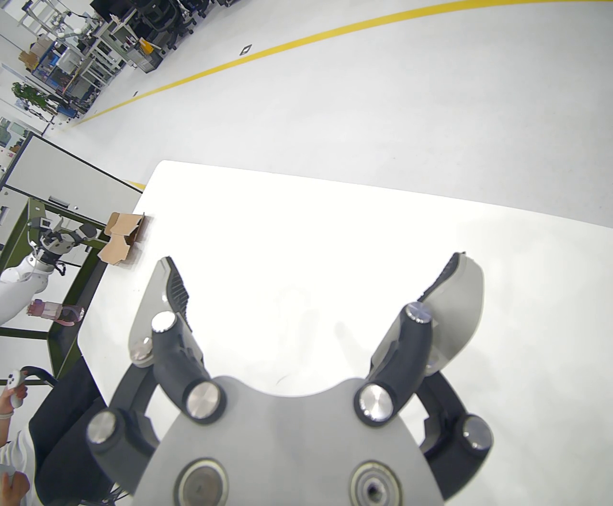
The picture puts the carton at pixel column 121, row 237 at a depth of 60.8 cm.
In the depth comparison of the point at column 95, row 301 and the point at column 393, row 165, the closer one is the point at column 95, row 301.
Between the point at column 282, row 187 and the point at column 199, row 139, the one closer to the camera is the point at column 282, row 187.
